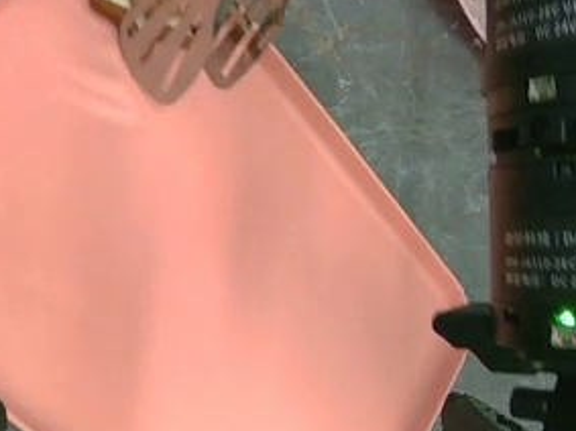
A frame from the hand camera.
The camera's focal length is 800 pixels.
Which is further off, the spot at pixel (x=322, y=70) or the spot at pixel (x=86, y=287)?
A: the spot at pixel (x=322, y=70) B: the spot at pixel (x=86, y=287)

A: the spot at pixel (x=322, y=70)

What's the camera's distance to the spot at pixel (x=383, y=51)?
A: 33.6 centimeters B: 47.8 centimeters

B: 47.8 centimeters

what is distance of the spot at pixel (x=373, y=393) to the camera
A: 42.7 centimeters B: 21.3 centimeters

A: 42.7 centimeters

